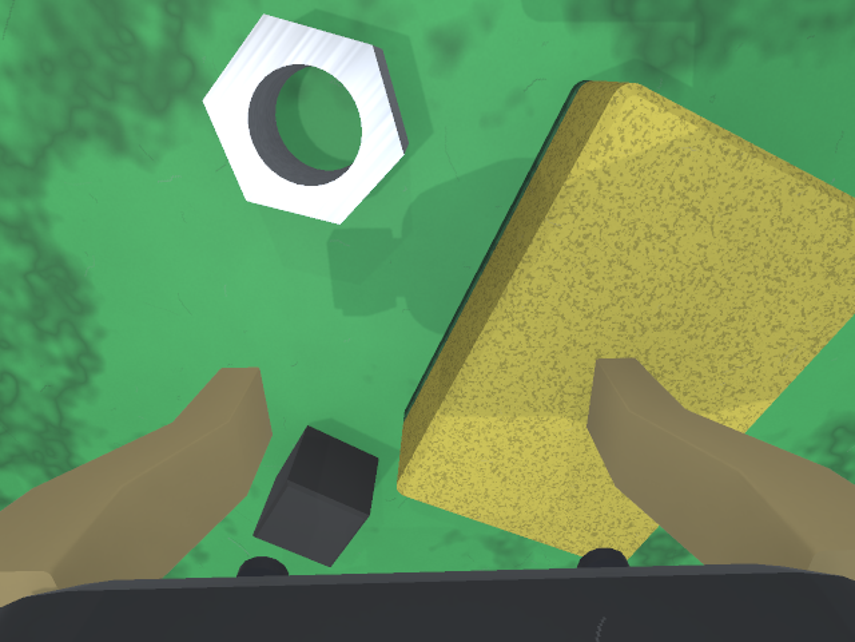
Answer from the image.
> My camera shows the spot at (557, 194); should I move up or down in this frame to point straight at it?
Up, in the image.
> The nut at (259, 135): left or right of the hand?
left
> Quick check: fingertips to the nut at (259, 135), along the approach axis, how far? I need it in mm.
Roughly 35 millimeters ahead of the tips.
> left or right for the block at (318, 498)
I'd say left.
